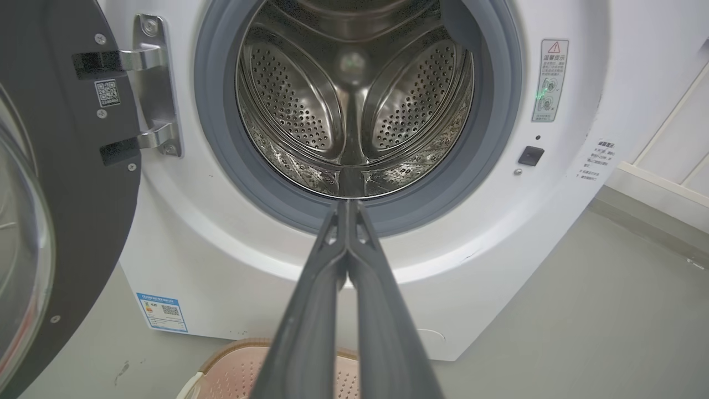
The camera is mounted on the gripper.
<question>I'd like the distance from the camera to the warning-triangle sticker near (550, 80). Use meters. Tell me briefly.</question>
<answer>0.270 m, roughly.</answer>
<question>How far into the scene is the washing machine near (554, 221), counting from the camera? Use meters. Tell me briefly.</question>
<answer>0.346 m, roughly.</answer>
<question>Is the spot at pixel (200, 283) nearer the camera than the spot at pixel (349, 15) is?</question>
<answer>yes</answer>
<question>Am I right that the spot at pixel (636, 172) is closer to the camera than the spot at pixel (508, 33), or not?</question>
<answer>no</answer>
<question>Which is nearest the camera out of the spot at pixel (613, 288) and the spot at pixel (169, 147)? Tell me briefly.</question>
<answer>The spot at pixel (169, 147).</answer>
